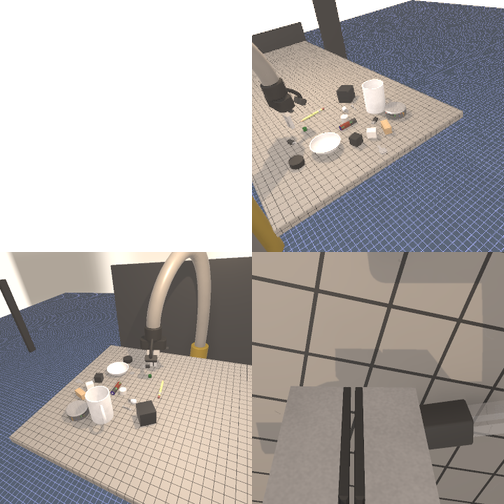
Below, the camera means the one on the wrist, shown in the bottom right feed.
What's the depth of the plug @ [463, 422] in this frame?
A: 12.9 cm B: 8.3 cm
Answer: A
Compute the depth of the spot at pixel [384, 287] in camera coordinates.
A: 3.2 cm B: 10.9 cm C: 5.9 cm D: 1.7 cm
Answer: B
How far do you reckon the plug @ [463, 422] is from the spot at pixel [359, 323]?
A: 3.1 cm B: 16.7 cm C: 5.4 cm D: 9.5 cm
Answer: C
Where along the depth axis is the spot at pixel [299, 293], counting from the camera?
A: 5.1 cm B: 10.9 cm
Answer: B
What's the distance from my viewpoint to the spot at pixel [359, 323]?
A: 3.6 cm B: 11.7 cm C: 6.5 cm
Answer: B
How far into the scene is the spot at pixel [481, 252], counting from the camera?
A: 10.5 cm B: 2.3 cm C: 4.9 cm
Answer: A
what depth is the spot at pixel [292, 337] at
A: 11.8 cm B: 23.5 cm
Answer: A
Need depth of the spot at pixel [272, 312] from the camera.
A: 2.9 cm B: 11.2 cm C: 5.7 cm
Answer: B
